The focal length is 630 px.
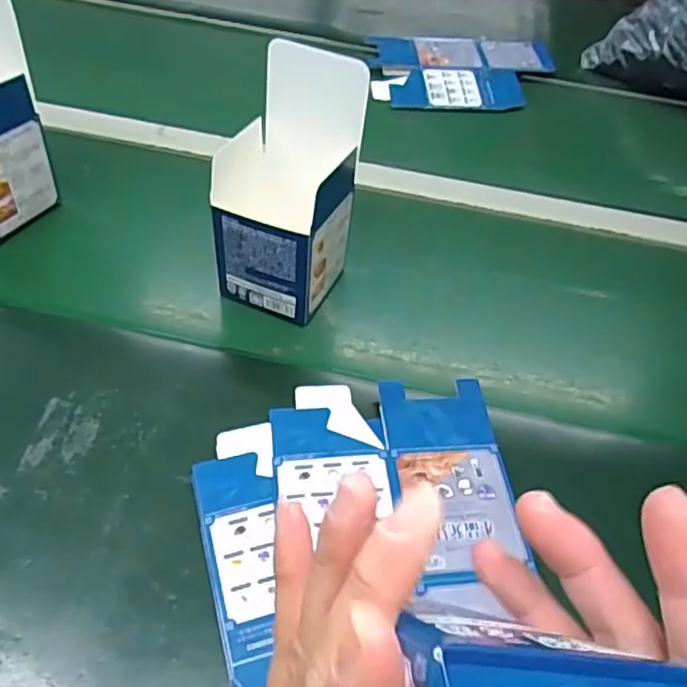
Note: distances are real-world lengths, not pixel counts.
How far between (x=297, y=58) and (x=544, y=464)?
0.342 m

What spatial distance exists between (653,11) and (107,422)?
2.594 feet

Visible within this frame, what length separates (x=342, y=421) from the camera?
0.445 metres

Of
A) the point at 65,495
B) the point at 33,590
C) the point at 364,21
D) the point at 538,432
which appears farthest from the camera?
the point at 364,21

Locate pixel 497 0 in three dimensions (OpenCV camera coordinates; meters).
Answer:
(0.226, -0.505, 0.929)

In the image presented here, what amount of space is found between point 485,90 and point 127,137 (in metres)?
0.414

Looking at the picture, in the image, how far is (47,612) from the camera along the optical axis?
360 mm

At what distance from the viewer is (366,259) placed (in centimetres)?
55.8

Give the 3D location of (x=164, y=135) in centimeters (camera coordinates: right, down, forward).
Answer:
(-18.9, -21.9, 66.6)

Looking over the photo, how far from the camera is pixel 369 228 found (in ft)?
1.832

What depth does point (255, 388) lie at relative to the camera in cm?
46.4

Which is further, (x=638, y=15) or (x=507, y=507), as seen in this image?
(x=638, y=15)

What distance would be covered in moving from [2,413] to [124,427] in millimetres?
82

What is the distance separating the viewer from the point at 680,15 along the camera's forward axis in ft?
2.451

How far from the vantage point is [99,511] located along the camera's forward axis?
40.0 centimetres

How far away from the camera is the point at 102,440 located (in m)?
0.431

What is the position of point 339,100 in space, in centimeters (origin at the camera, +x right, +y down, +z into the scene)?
(-0.3, -17.5, 45.5)

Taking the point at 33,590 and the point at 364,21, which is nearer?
the point at 33,590

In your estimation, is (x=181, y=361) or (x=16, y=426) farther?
(x=181, y=361)

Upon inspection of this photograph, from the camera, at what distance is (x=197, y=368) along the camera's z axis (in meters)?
0.477

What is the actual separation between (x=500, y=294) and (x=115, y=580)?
396 millimetres

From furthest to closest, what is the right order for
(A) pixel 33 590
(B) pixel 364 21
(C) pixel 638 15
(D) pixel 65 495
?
1. (B) pixel 364 21
2. (C) pixel 638 15
3. (D) pixel 65 495
4. (A) pixel 33 590

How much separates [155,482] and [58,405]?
9.4 cm
